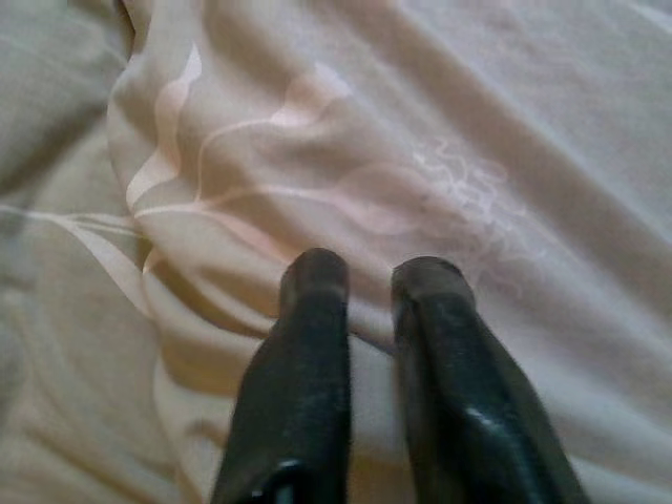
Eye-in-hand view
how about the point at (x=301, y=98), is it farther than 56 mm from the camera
yes
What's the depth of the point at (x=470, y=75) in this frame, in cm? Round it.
14 cm
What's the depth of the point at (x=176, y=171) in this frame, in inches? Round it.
6 in
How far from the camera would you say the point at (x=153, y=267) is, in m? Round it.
0.16 m
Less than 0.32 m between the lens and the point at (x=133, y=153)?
yes
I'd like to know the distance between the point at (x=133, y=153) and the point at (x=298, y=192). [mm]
86 mm
